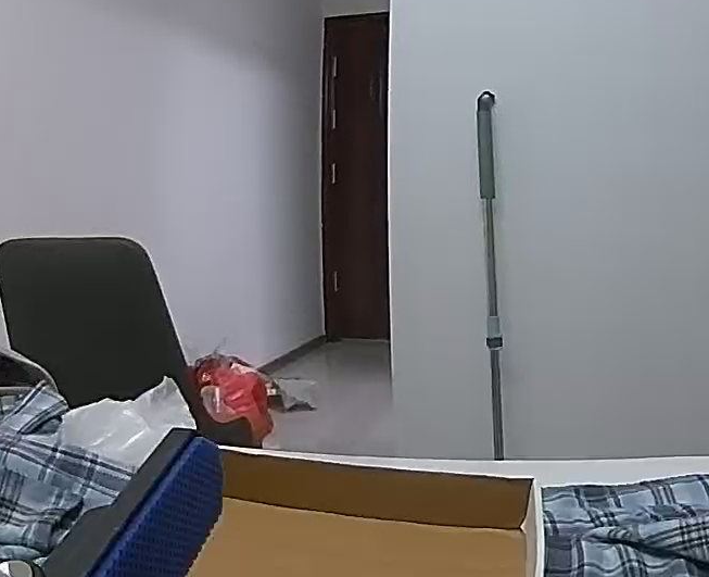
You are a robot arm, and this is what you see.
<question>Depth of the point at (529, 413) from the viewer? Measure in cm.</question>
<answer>147.8 cm from the camera.</answer>
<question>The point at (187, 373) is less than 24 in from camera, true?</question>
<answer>no</answer>
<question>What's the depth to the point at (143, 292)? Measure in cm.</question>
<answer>That's 109.7 cm.</answer>
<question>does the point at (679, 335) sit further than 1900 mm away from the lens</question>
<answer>no</answer>
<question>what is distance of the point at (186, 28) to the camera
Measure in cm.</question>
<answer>Roughly 282.7 cm.</answer>
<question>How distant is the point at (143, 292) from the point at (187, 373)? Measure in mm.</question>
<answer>About 174 mm, straight-line.</answer>
